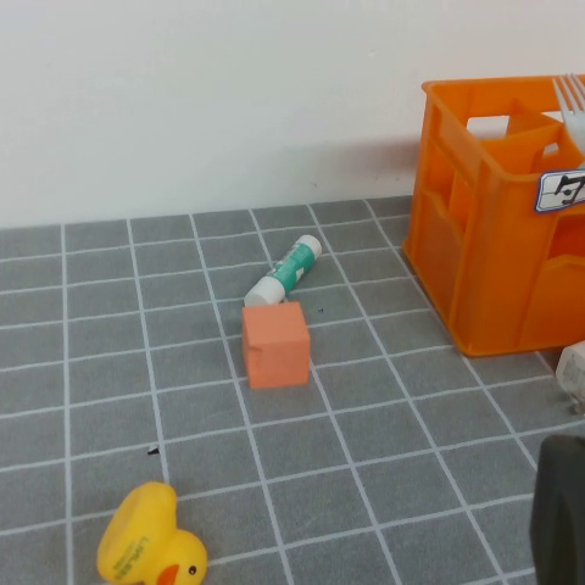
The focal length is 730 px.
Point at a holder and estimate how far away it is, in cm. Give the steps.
Pixel: (492, 280)
Edge pixels: (552, 77), (552, 347)
Span in pixels = 347 - 77 = 270 px
True span ≈ 18.0 cm
Distance = focal length · true span / span in pixels = 730 · 18.0 / 270 = 48.7 cm
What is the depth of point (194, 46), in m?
0.525
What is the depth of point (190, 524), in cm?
37.1
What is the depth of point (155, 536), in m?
0.322
